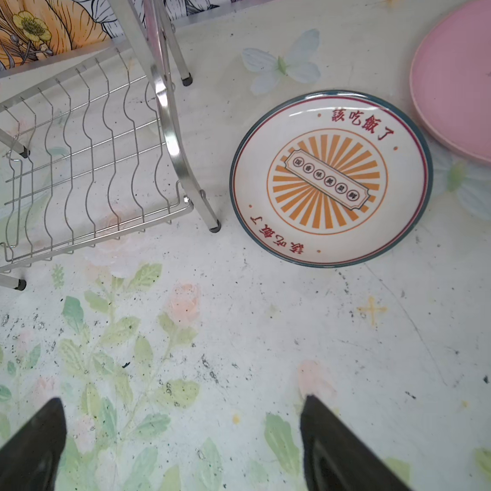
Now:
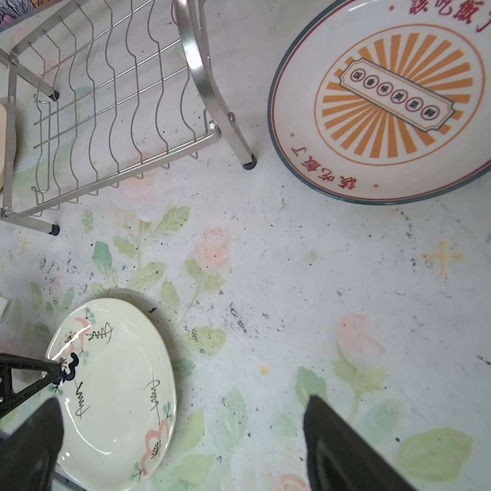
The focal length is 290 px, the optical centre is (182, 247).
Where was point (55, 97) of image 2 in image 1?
[26, 155]
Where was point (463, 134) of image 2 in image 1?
[377, 213]
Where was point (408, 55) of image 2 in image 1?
[334, 150]
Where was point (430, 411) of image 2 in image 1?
[376, 443]
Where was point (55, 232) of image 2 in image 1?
[21, 287]
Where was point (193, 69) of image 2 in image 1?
[172, 154]
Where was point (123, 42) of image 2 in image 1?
[99, 117]
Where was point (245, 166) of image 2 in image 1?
[211, 229]
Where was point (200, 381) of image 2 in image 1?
[175, 435]
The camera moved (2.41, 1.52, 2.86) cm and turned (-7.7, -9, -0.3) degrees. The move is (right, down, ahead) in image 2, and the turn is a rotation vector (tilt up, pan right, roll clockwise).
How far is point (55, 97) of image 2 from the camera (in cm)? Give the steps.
In image 1: (26, 155)
Lens distortion: small, but non-square pixels can throw off triangulation
Estimated depth: about 49.4 cm
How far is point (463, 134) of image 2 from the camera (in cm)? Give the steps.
In image 1: (377, 213)
Lens distortion: small, but non-square pixels can throw off triangulation
Estimated depth: about 23.5 cm
